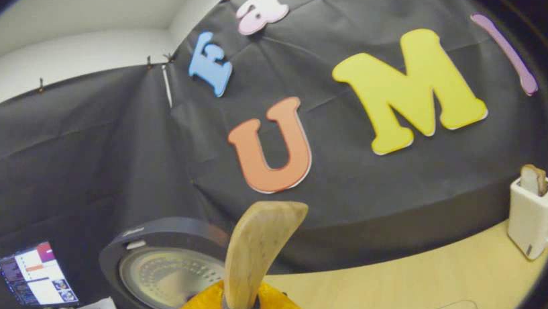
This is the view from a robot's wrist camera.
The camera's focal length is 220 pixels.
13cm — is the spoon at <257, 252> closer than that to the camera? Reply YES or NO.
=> YES
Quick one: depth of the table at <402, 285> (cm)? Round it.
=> 39cm
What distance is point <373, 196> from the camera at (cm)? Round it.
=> 58cm
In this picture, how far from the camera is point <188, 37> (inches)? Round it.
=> 39in
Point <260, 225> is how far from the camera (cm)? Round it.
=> 9cm
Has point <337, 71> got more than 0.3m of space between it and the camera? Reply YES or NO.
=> YES
